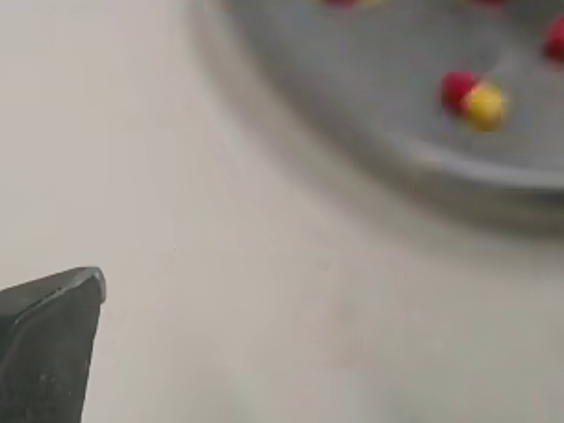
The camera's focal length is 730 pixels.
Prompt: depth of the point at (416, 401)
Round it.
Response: roughly 6 in

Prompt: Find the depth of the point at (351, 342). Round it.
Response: roughly 6 in

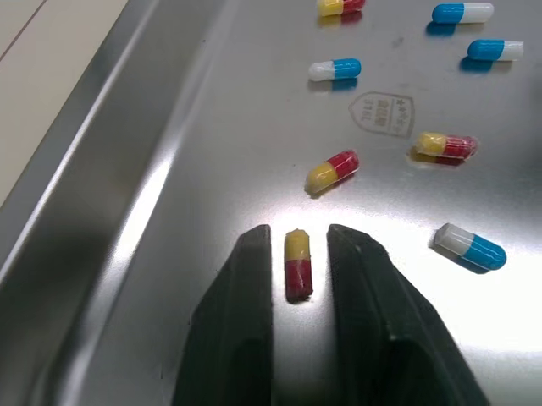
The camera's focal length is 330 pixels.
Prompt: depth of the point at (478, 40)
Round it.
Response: roughly 5 in

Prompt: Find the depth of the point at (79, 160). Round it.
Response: roughly 4 in

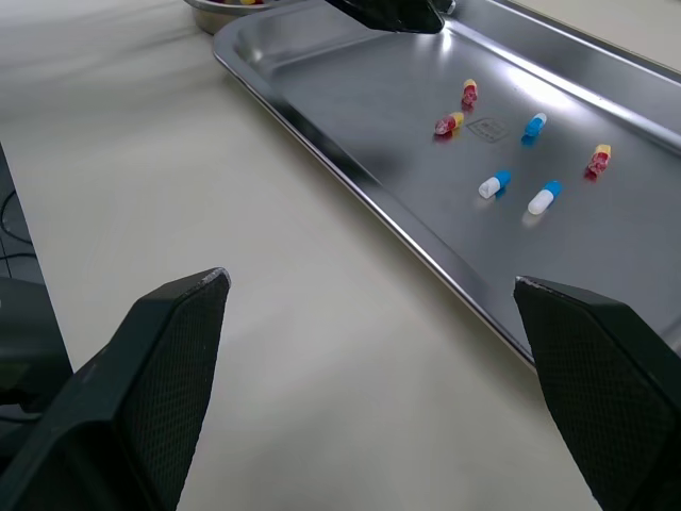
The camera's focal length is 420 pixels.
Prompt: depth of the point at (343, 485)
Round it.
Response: roughly 5 in

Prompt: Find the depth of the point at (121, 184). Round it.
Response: roughly 8 in

